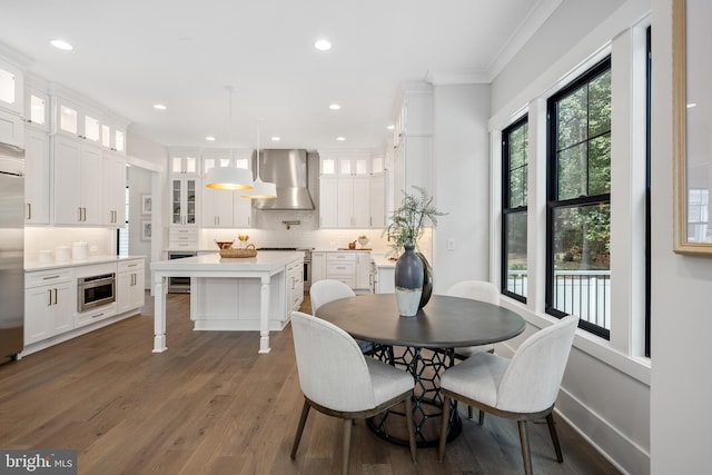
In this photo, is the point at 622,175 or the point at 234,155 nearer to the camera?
the point at 622,175

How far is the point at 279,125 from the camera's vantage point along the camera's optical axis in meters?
5.62

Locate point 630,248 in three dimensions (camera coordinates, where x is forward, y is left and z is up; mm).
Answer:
(1828, -1376, -56)

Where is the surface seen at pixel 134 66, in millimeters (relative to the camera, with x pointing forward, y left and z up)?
(3637, 2216, 1710)

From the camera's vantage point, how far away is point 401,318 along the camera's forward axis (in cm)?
204

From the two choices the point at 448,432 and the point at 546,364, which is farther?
the point at 448,432

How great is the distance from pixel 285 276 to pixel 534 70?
3303mm

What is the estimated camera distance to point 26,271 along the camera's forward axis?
3.43m

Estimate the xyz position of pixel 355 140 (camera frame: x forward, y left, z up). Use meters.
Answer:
(6.59, 0.01, 1.75)

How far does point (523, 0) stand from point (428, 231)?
2379 mm

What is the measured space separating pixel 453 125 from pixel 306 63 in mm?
1595

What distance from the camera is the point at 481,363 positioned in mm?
2047

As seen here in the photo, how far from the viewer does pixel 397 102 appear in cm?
458

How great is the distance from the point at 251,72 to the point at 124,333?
10.9 ft

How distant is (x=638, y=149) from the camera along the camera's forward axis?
181 centimetres

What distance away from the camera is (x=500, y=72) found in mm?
3502

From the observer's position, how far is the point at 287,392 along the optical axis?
9.00 ft

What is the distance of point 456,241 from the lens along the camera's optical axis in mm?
3732

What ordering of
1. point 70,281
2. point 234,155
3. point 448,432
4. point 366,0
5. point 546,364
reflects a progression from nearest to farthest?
1. point 546,364
2. point 448,432
3. point 366,0
4. point 70,281
5. point 234,155

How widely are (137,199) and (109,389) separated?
5592 mm

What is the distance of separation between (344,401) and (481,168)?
2.88 m

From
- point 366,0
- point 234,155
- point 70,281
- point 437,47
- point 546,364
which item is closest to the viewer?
point 546,364

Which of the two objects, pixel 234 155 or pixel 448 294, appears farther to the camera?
pixel 234 155
